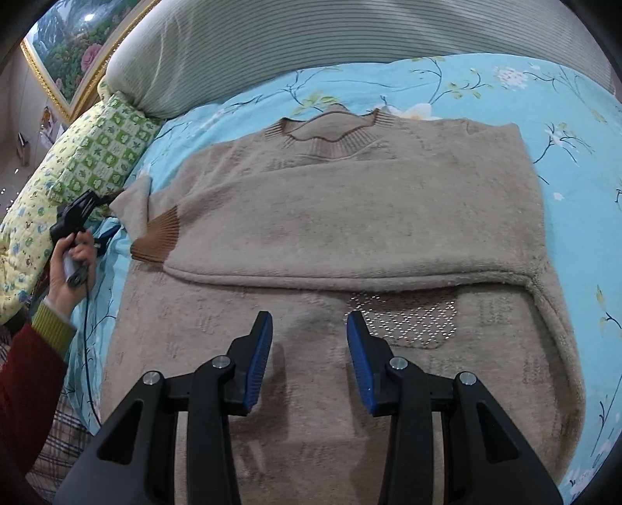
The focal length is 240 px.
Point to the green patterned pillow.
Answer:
(105, 155)

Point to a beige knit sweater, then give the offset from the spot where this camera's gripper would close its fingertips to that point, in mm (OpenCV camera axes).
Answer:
[350,233], offset (32, -55, 49)

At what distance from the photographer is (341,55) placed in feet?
1.076

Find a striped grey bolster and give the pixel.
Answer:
(311, 51)

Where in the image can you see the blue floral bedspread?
(564, 109)

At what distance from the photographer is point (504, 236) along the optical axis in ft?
0.404

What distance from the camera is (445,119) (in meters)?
0.208

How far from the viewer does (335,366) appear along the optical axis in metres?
0.135

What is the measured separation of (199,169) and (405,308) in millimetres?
323

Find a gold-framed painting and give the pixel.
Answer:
(66, 51)

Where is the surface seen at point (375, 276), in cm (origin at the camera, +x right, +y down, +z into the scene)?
(4.3, 1.2, 14.7)

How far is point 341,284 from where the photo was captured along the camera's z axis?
15.6 centimetres

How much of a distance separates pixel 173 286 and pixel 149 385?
0.609ft

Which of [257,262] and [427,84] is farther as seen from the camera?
[427,84]

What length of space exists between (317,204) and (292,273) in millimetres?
68

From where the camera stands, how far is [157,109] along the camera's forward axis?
45.6 cm

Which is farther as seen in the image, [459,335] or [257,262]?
[257,262]

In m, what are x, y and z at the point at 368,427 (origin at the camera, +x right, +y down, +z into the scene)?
(0.035, 0.097, 0.109)

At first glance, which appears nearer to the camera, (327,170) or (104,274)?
(327,170)

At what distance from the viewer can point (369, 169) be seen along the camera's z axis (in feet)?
0.681

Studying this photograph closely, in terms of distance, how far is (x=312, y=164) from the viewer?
0.771 feet

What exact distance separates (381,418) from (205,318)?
0.159 m
